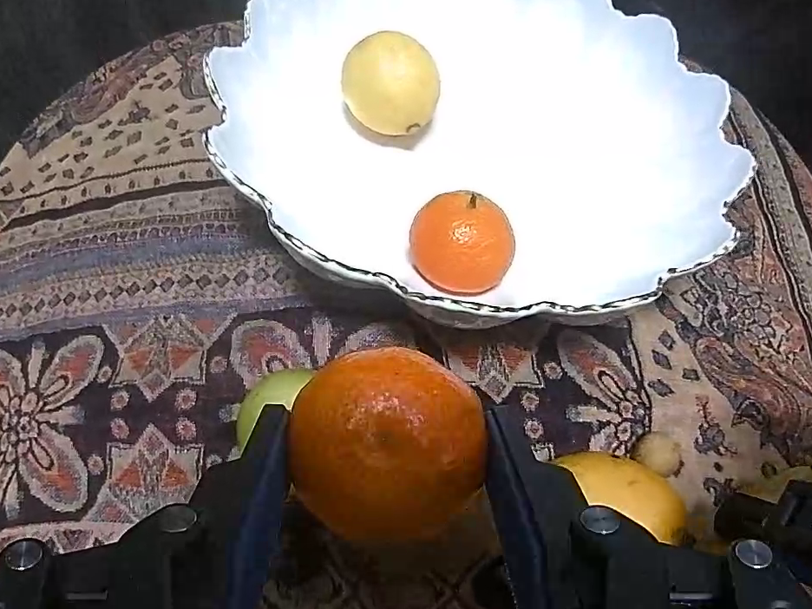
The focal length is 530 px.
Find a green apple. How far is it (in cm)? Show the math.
Pixel: (279, 385)
Endpoints: (236, 427), (304, 368)
Apparent size = sqrt((304 - 236)**2 + (427 - 368)**2) = 90 px
True size ~ 3.3 cm
Distance from the camera = focal length * true size / apparent size = 530 * 3.3 / 90 = 19.4 cm
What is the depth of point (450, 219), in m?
0.222
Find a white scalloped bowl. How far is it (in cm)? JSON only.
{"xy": [573, 115], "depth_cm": 30.5}
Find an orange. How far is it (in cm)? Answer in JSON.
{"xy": [385, 432], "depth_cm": 10.0}
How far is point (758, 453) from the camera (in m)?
0.208
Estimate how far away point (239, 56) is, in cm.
25.4
